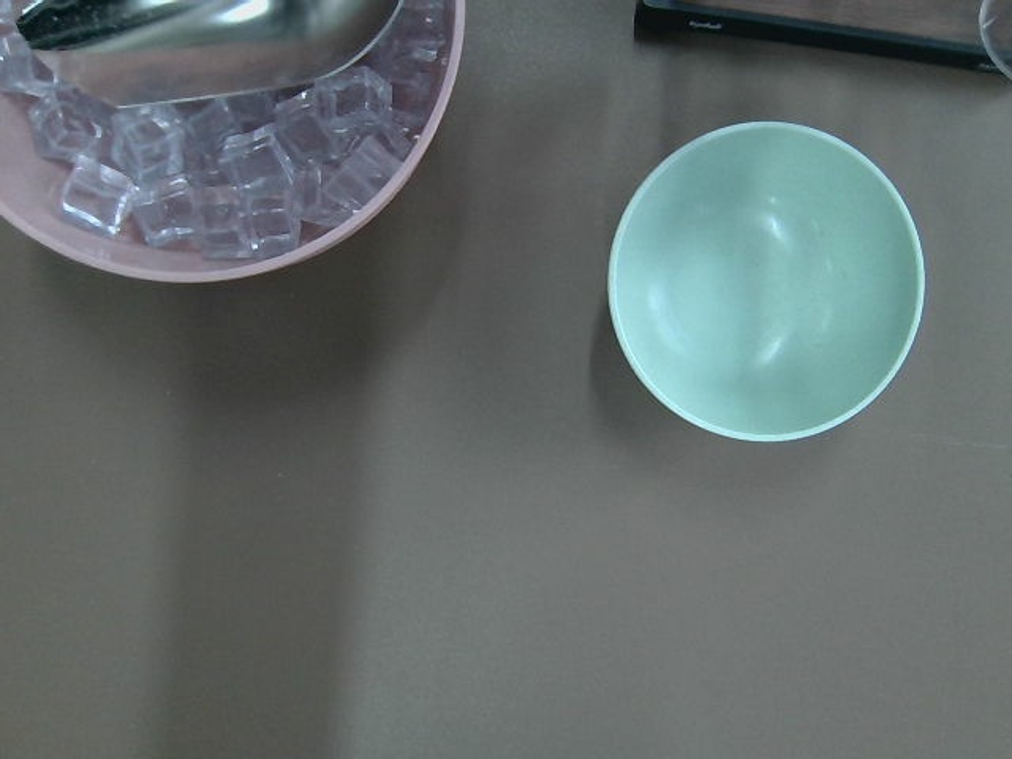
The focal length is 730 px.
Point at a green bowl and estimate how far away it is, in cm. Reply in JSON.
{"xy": [767, 269], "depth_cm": 35.9}
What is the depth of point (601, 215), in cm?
36.2
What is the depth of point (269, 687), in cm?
35.9
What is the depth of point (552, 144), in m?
0.361
